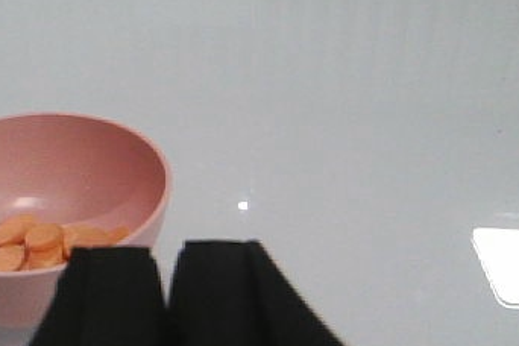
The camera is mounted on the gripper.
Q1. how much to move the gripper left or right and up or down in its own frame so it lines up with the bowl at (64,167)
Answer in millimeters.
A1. Left 53 mm, then down 115 mm

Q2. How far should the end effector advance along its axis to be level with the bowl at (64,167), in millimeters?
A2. Roughly 282 mm

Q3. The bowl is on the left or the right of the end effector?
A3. Left

